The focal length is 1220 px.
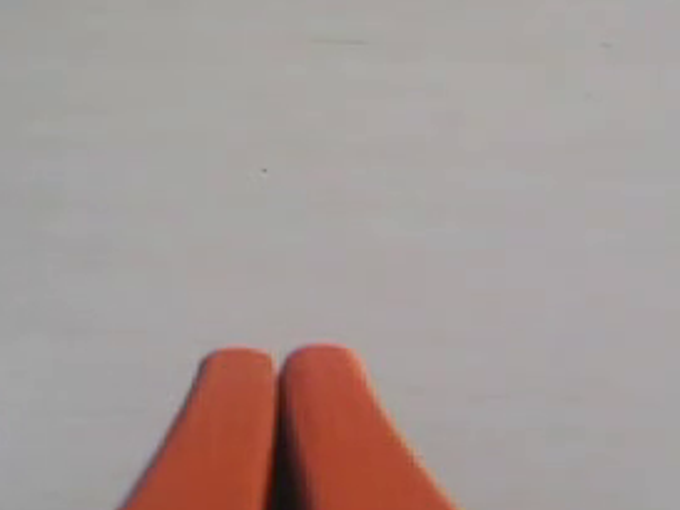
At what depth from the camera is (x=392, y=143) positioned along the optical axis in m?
0.513

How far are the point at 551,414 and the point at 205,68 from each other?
255 millimetres

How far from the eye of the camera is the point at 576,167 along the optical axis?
495mm

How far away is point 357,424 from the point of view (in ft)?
0.334

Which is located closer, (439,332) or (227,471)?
(227,471)

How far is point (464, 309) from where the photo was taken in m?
0.430

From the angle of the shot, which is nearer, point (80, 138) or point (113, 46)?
point (80, 138)

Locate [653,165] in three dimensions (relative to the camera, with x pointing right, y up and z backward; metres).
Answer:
(0.124, 0.036, -0.496)

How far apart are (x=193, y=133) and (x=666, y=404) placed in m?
0.228

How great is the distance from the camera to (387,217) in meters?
0.472

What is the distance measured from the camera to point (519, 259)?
451 mm

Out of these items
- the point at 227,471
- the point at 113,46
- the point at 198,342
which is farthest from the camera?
the point at 113,46

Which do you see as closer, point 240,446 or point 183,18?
point 240,446

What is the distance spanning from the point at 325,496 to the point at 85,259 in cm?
37.7

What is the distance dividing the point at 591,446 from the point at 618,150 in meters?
0.161

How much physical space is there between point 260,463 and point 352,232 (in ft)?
1.214

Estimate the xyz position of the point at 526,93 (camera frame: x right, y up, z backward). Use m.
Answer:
(0.082, 0.071, -0.543)

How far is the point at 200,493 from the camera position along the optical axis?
91 mm

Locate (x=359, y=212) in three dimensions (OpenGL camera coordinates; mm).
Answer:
(8, 16, -475)

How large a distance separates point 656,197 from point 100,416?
8.91 inches

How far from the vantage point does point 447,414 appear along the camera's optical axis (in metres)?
0.393

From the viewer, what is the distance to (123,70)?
569 mm

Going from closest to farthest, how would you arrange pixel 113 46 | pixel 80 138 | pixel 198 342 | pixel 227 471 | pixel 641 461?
pixel 227 471, pixel 641 461, pixel 198 342, pixel 80 138, pixel 113 46
